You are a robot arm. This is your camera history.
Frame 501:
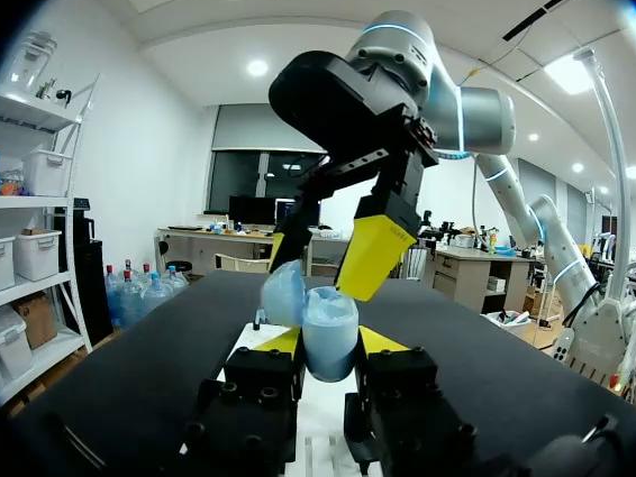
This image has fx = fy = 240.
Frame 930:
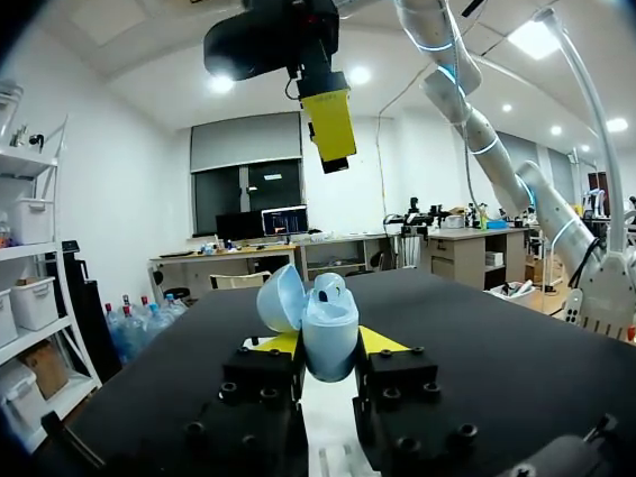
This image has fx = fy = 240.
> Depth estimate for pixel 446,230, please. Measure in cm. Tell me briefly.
About 211.8 cm.
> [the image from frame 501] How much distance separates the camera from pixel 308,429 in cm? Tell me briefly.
The camera is 15.4 cm from pixel 308,429.
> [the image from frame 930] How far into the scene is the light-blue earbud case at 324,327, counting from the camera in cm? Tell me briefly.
Its depth is about 8.7 cm.
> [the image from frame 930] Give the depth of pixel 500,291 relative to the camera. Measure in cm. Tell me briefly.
About 148.7 cm.
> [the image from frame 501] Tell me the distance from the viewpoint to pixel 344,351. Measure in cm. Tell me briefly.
10.9 cm.
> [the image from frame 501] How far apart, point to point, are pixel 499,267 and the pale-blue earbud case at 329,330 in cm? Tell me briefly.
They're about 237.3 cm apart.
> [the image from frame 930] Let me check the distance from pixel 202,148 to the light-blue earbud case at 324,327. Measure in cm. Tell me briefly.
~350.4 cm
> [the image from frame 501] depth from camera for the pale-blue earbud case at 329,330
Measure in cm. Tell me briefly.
10.5 cm, roughly.
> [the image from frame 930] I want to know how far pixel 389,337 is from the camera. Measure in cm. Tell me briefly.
Maybe 32.3 cm.
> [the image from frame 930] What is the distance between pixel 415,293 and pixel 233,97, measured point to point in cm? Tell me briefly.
About 278.6 cm apart.
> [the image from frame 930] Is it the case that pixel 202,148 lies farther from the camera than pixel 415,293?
Yes
